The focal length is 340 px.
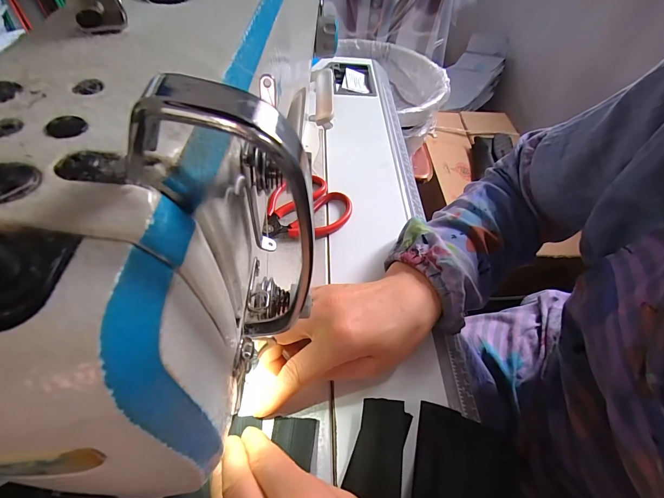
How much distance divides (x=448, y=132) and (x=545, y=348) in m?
0.935

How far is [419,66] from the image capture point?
3.141 feet

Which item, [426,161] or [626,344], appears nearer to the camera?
[626,344]

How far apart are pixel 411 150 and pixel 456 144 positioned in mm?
322

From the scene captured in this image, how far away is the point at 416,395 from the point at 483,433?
5.3cm

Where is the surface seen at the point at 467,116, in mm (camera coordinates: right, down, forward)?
(496, -486, 1233)

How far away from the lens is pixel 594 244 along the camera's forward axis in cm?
29.8

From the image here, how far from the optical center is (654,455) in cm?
23.3

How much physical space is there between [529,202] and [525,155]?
0.180 feet

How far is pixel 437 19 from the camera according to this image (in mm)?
995

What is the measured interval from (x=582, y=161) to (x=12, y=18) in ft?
8.986

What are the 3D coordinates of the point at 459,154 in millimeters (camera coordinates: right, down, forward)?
(418, -313, 1111)

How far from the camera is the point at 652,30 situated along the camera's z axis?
1169 mm

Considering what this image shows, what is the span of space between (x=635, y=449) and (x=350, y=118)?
1.501 ft

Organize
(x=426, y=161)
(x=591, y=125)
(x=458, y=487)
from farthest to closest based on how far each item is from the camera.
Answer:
(x=426, y=161), (x=591, y=125), (x=458, y=487)

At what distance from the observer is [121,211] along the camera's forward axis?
69 millimetres

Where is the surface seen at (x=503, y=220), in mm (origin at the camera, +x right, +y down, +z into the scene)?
(178, -30, 350)

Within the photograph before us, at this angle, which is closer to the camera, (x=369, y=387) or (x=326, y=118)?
(x=369, y=387)

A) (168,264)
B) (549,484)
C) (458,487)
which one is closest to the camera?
(168,264)

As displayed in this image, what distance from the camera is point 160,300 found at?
6.9 cm

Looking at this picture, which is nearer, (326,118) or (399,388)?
(399,388)

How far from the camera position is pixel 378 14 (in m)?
1.004

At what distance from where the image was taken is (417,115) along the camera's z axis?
78.9 cm
